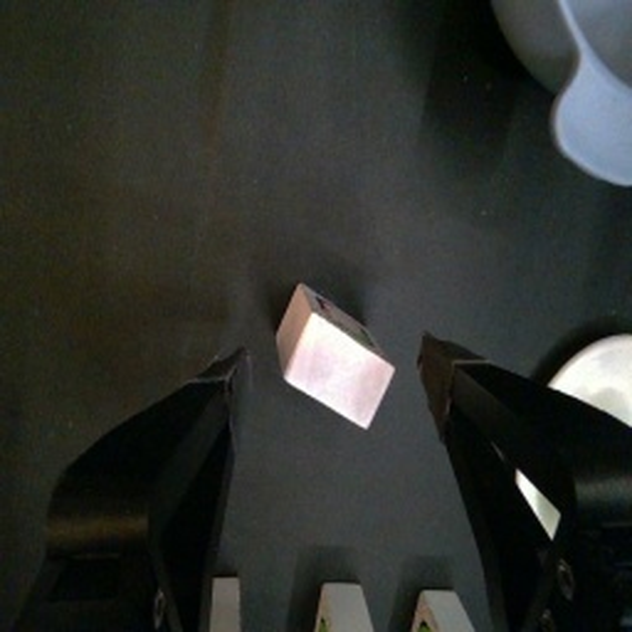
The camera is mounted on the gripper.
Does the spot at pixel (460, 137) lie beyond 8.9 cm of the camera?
yes
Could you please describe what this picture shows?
A pale block sits on a dark surface between two black gripper fingers, with a few other light-coloured objects partly visible around the edges.
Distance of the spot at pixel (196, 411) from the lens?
9.8 cm from the camera.
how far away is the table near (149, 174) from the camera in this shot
The camera is 15.3 cm from the table near (149, 174).
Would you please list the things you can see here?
I can see two black gripper fingers, a pale block, parts of three more pale objects at the bottom edge, a pale grey object with a rounded tab, and a round white object on a dark surface.
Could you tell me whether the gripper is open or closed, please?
The gripper is open.
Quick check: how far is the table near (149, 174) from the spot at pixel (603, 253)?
About 22.9 cm, straight-line.
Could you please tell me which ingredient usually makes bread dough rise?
Yeast.
